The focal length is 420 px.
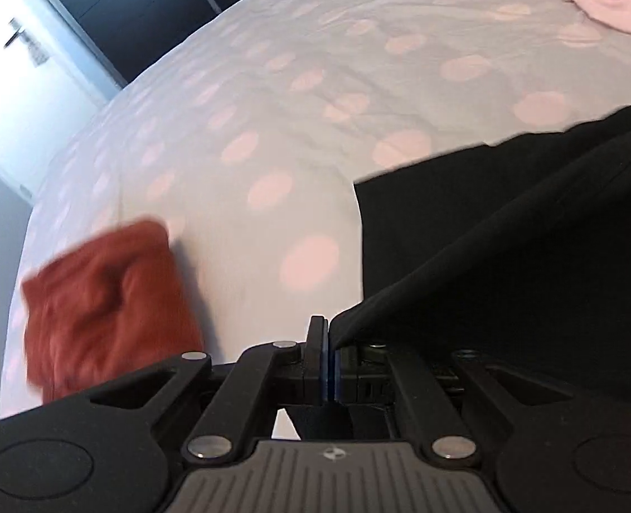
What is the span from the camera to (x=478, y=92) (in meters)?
0.479

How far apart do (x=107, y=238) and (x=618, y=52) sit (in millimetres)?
717

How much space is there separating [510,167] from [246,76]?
0.642 m

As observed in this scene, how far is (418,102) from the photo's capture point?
522 mm

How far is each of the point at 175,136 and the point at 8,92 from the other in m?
1.897

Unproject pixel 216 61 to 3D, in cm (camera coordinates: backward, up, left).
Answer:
(-98.4, 50.5, 26.4)

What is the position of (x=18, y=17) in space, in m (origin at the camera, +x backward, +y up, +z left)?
(-1.551, 1.261, 1.652)

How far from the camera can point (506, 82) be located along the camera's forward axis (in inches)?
18.33

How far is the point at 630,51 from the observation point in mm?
384

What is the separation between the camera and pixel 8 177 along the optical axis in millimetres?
2070

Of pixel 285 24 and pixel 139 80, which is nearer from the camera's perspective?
pixel 285 24

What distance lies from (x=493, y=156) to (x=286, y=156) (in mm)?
300

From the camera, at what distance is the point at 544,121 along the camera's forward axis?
0.405m

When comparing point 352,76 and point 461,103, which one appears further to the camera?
point 352,76

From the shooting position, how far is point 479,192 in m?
0.389

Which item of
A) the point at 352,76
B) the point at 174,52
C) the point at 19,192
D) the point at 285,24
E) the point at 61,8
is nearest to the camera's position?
the point at 352,76

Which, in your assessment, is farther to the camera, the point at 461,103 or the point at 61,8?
the point at 61,8

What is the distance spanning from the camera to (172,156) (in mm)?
782

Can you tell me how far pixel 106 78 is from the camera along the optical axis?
2018 millimetres

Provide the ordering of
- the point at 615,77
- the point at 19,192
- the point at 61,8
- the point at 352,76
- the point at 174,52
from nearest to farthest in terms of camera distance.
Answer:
the point at 615,77 < the point at 352,76 < the point at 174,52 < the point at 61,8 < the point at 19,192

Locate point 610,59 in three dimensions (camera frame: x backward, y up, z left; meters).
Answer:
(-0.396, 0.252, -0.385)

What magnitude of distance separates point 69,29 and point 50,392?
222.4cm

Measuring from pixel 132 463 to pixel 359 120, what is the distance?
0.556 meters
